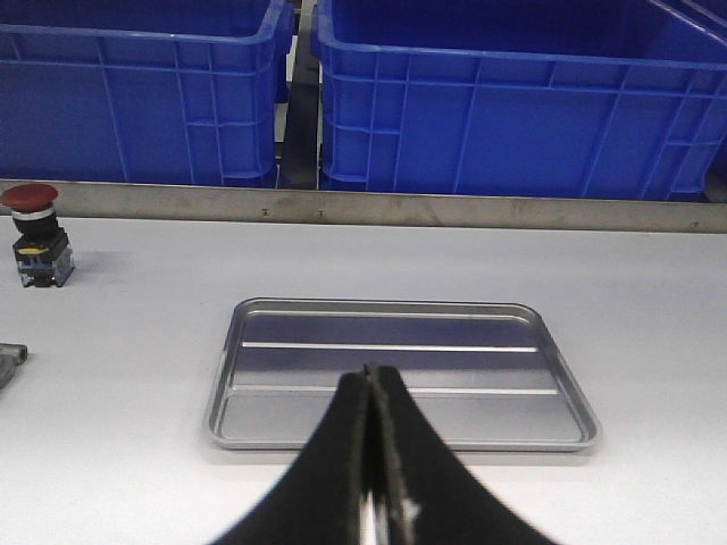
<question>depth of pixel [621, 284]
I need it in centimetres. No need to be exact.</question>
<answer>About 51 centimetres.</answer>
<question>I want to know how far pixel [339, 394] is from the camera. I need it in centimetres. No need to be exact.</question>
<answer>About 10 centimetres.</answer>
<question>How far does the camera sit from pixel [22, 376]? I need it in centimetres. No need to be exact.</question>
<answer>About 37 centimetres.</answer>
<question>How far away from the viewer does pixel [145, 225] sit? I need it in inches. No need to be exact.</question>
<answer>About 22 inches.</answer>
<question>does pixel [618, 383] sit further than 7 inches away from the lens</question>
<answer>Yes.</answer>
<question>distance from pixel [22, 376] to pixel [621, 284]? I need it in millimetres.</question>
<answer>About 481 millimetres.</answer>
